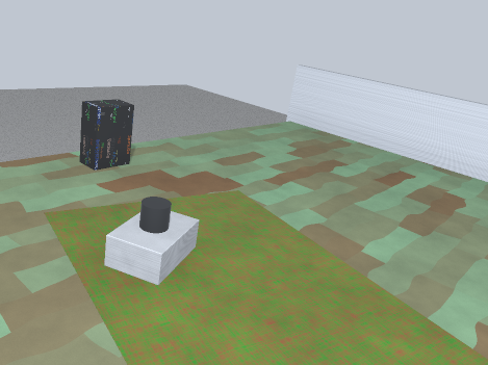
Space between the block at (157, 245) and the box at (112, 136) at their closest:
7.3 inches
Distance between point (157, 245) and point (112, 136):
11.1 inches
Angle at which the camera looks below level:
20 degrees
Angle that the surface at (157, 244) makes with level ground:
0 degrees
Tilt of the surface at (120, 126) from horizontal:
90 degrees
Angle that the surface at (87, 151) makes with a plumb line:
0 degrees
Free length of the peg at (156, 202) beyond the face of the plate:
1.0 inches
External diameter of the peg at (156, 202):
1.1 inches
